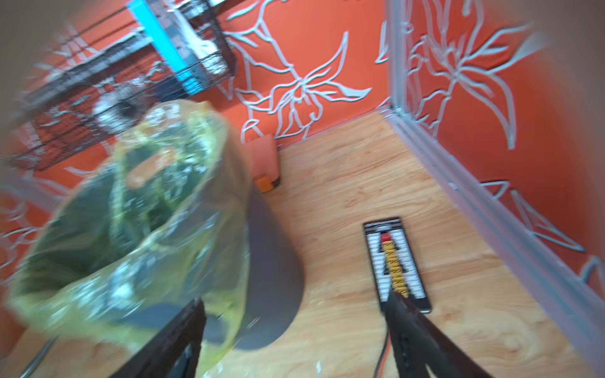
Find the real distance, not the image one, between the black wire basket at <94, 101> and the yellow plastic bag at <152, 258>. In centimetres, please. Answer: 63.1 centimetres
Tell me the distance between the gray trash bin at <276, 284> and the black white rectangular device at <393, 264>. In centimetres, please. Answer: 18.4 centimetres
